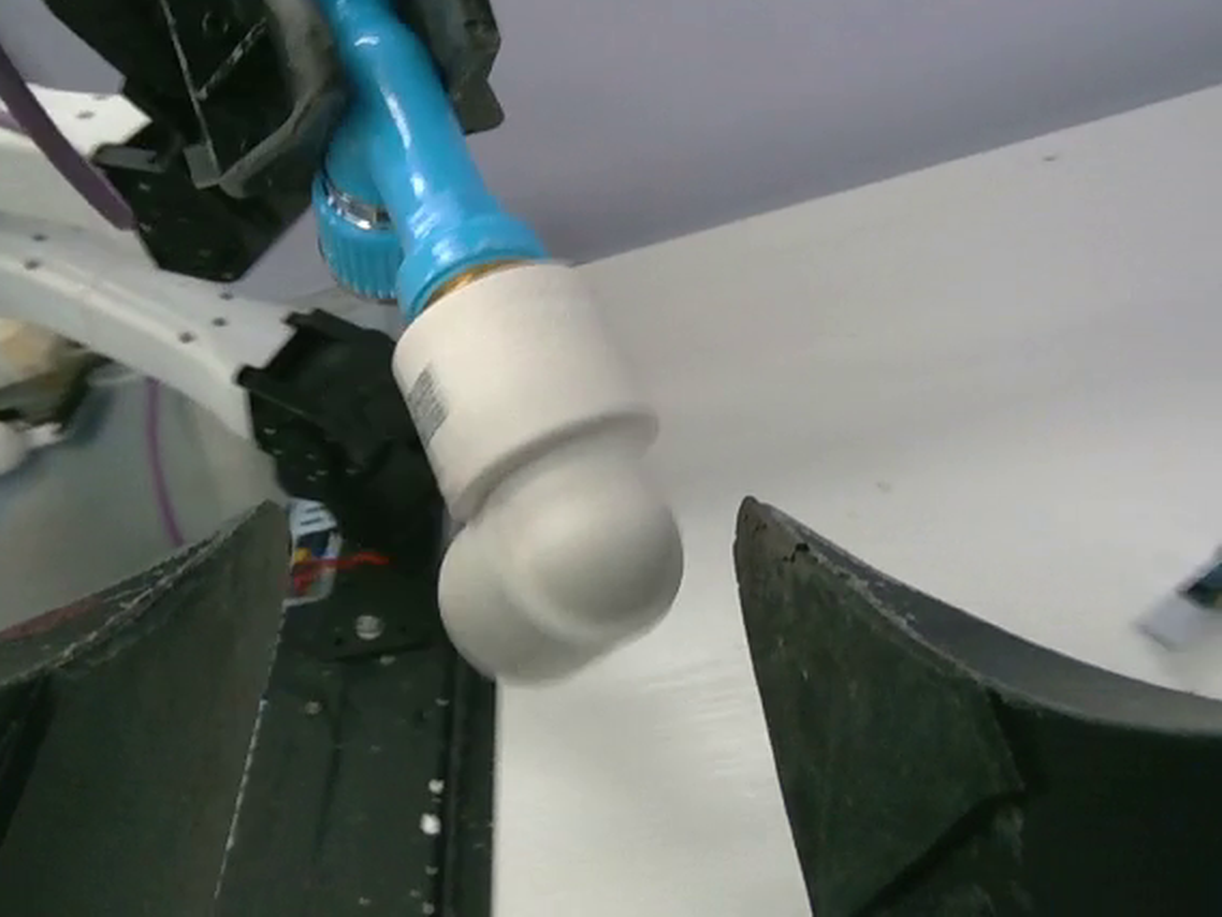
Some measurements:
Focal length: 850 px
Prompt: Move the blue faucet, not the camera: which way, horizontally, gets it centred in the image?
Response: Right.

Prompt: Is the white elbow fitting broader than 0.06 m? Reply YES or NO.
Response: NO.

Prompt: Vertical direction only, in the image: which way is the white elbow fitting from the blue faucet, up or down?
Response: Down.

